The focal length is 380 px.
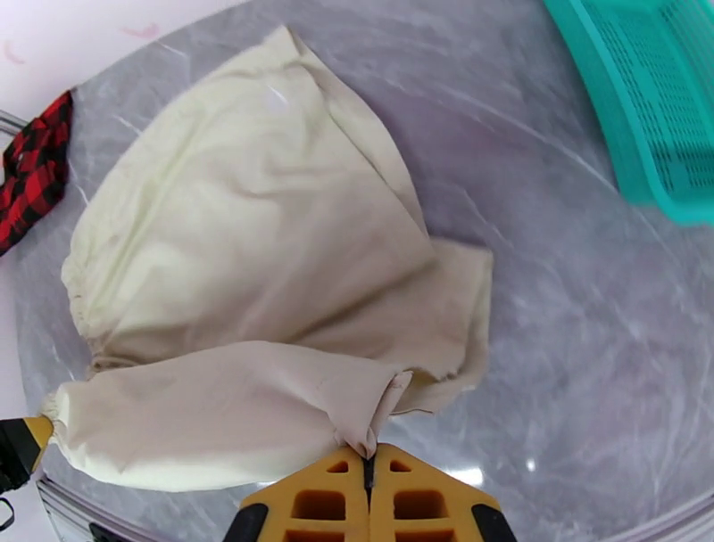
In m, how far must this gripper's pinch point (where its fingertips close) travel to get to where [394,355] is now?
0.209

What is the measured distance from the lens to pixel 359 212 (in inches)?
12.66

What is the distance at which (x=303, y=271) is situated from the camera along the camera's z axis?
0.322 m

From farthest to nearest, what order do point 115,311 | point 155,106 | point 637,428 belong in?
point 155,106
point 115,311
point 637,428

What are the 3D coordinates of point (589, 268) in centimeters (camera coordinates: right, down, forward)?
(20.0, -0.4, 29.5)

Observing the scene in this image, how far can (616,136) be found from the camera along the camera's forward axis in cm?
26.1

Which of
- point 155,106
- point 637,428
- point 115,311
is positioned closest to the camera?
point 637,428

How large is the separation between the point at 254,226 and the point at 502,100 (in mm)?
265

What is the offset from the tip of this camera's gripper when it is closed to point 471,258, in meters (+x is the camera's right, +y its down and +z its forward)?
(0.084, -0.061, 0.215)

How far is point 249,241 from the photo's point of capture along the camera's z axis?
33.4cm

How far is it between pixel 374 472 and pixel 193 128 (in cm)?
39.9

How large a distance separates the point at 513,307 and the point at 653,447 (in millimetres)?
232

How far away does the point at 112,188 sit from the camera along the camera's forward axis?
37.3 centimetres

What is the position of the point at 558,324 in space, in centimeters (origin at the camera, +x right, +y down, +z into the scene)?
(16.7, 4.5, 29.6)

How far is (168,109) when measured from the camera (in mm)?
371

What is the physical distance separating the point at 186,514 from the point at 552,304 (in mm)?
469

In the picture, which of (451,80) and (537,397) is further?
(451,80)

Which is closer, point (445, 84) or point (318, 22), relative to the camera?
point (445, 84)

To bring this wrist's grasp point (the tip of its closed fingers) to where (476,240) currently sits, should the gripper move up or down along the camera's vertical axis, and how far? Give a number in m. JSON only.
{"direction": "up", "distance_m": 0.077}

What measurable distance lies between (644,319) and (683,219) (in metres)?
0.130

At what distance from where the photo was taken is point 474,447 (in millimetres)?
299

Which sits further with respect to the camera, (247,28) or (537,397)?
(247,28)

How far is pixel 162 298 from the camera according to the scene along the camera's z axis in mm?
342

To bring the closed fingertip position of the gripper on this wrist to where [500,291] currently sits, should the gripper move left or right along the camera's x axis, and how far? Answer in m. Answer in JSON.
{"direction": "right", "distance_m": 0.111}

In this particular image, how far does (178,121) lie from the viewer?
1.187 feet

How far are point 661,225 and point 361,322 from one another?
314 millimetres

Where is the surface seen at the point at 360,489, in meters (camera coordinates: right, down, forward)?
(-0.002, 0.044, 0.067)
